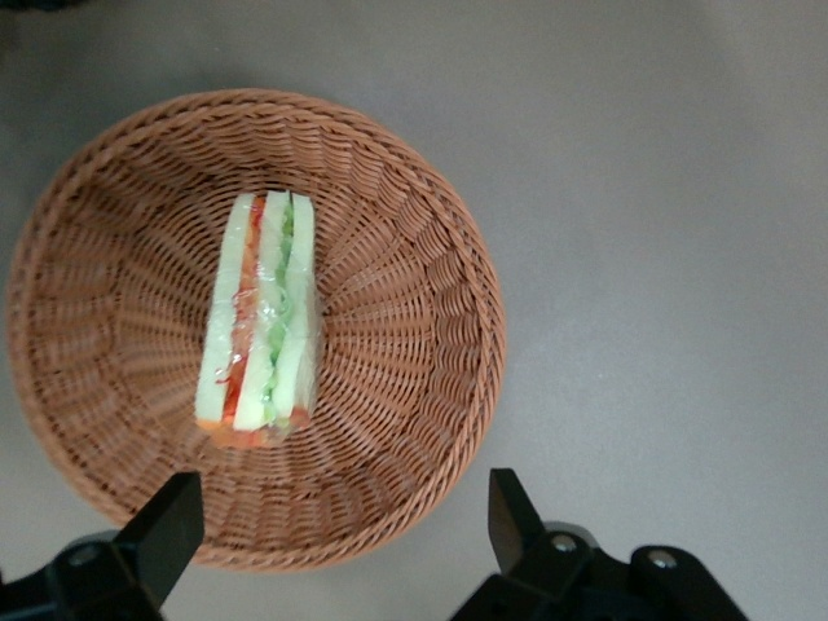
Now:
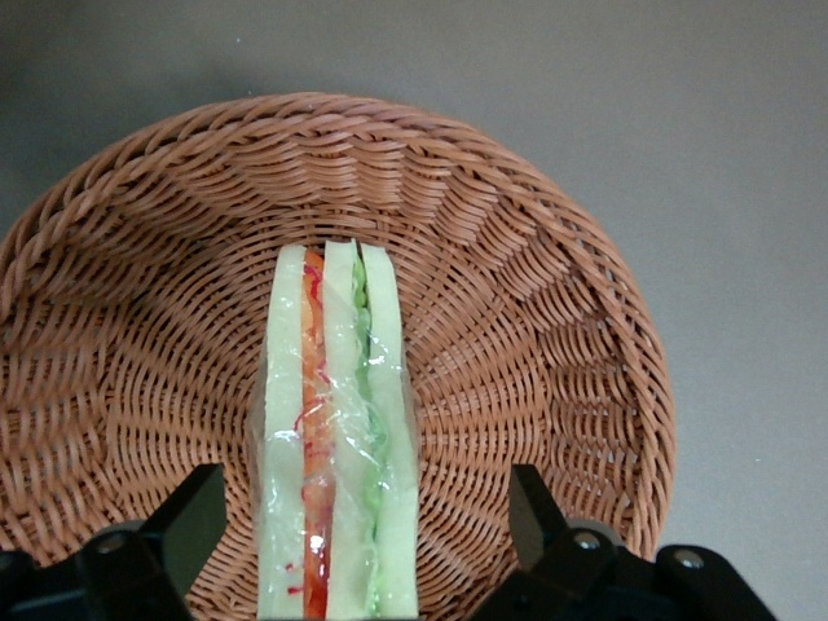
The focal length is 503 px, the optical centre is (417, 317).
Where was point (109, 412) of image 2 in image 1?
[117, 311]
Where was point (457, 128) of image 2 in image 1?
[351, 114]
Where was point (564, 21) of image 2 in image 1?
[454, 40]
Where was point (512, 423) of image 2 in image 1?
[405, 332]
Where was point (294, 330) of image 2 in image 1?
[239, 245]
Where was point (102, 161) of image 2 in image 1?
[118, 129]
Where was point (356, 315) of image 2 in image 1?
[282, 236]
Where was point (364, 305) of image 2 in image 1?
[289, 233]
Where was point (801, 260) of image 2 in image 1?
[631, 224]
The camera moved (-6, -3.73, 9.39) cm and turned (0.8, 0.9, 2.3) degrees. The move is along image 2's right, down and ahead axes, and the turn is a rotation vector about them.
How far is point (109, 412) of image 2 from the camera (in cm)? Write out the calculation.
Match in image 1: (117, 311)
Lens distortion: small
Corrected for the turn = (117, 311) rotated by (-0.8, -0.9, -2.3) degrees = (106, 330)
Parallax in y = 330 - 412 = -82 px
Pixels from centre = 330 - 317 = 13 px
Depth = (focal length * move down - pixels from centre * move ahead) / parallax = (503 * (-3.73) - 13 * 9.39) / (-82) = (-1876.19 - 122.07) / (-82) = -1998.26 / (-82) = 24.4 cm
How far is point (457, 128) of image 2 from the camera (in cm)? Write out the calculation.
Match in image 1: (351, 114)
Lens distortion: small
Corrected for the turn = (351, 114) rotated by (-0.8, -0.9, -2.3) degrees = (335, 125)
Parallax in x = 335 - 457 = -122 px
Pixels from centre = 335 - 417 = -82 px
Depth = (focal length * move right - pixels from centre * move ahead) / parallax = (503 * (-6) - (-82) * 9.39) / (-122) = (-3018 - (-769.98)) / (-122) = -2248.02 / (-122) = 18.4 cm
